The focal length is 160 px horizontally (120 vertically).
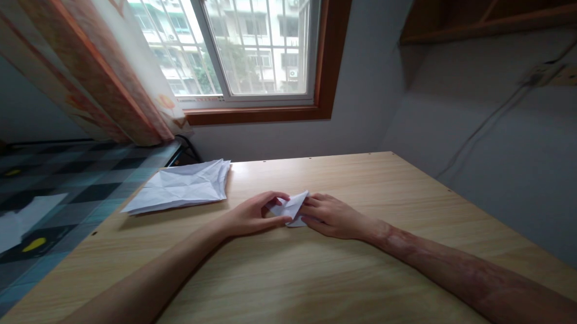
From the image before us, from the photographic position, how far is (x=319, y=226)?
32.3 cm

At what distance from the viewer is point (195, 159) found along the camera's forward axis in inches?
45.24

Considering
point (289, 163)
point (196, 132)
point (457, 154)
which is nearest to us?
point (289, 163)

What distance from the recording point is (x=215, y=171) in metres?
0.51

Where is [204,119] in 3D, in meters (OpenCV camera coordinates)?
(-0.538, -0.364, 1.052)

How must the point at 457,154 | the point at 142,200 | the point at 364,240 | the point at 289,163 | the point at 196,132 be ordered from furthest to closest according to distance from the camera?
the point at 196,132, the point at 457,154, the point at 289,163, the point at 142,200, the point at 364,240

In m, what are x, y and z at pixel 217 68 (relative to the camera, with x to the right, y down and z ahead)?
(-0.396, -0.707, 0.923)

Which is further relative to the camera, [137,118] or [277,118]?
[277,118]

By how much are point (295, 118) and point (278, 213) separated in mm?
915

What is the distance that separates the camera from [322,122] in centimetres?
112.7

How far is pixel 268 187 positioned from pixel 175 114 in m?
0.86

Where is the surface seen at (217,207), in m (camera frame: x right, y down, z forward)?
(-0.182, 0.157, 0.419)

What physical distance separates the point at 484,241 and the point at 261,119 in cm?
115.2

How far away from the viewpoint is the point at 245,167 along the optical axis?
574 mm

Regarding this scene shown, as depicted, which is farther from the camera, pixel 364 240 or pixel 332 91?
pixel 332 91

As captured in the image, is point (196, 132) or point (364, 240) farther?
point (196, 132)

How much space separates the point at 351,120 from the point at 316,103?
294 mm

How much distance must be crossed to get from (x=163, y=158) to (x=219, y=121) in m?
0.43

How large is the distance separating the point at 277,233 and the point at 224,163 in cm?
34.0

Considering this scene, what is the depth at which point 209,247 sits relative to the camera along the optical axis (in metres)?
0.28

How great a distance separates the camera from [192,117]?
1032 mm

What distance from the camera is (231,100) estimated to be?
102.5 centimetres

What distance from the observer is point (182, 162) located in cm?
95.9
